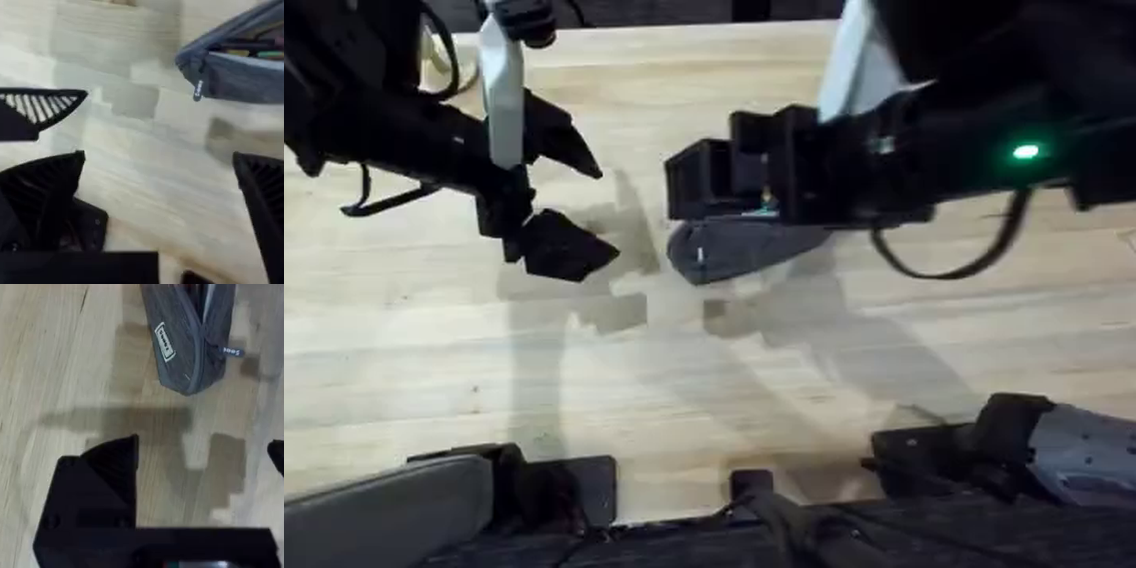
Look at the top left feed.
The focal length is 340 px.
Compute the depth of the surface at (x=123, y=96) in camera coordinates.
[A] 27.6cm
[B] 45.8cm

B

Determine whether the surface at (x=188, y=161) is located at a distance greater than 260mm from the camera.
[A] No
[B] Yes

B

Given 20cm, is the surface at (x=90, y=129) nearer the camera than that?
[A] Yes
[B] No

B

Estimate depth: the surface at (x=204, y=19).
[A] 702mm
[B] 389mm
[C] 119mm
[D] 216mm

B

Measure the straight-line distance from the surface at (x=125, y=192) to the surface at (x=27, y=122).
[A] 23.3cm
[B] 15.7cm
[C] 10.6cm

A

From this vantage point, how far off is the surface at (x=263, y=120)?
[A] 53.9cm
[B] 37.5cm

B

